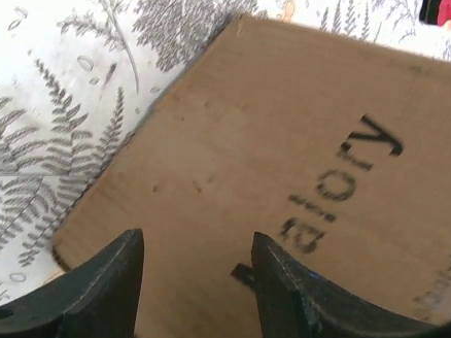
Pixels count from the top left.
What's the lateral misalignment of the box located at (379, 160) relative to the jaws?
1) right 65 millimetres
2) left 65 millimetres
1)
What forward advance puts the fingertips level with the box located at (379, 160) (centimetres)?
2.0 centimetres
